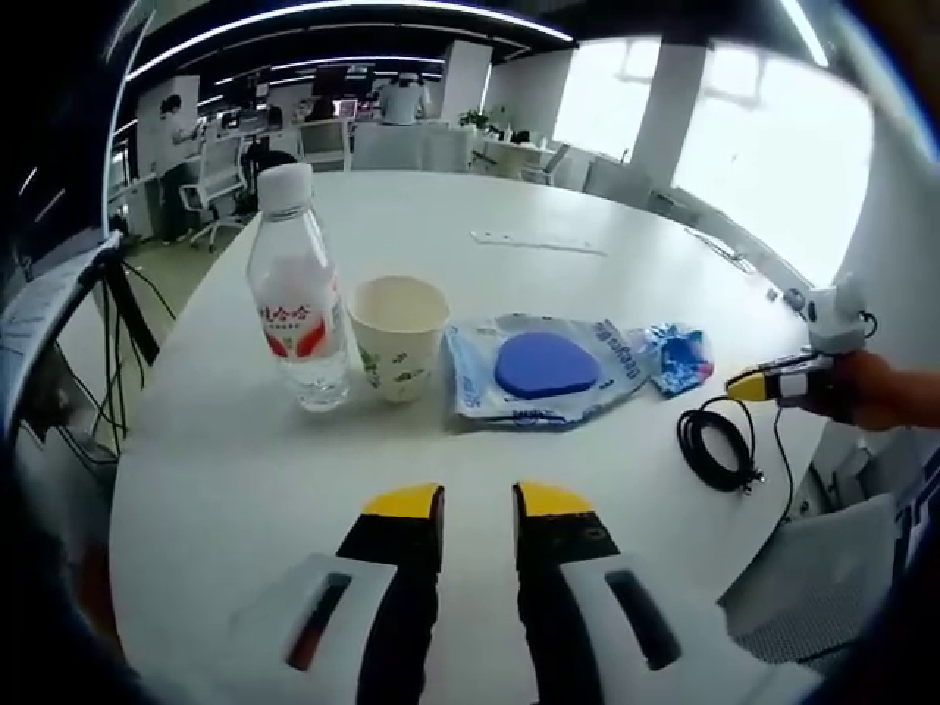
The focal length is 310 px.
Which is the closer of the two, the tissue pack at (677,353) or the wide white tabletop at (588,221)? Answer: The tissue pack
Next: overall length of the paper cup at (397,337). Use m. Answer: 0.09 m
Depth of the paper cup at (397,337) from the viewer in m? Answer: 0.19 m
